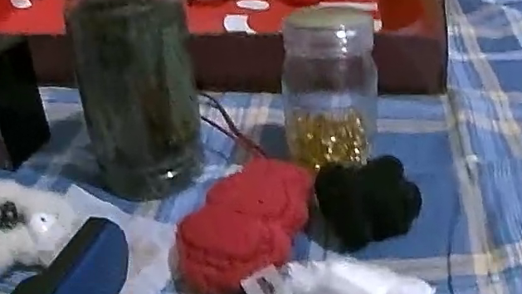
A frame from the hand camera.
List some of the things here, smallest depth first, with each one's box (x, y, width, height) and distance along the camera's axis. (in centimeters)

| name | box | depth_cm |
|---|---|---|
| red yarn ball | [206, 158, 108, 77] | 19.3 |
| black pom-pom | [315, 156, 107, 96] | 19.7 |
| small glass jar | [282, 7, 96, 164] | 21.9 |

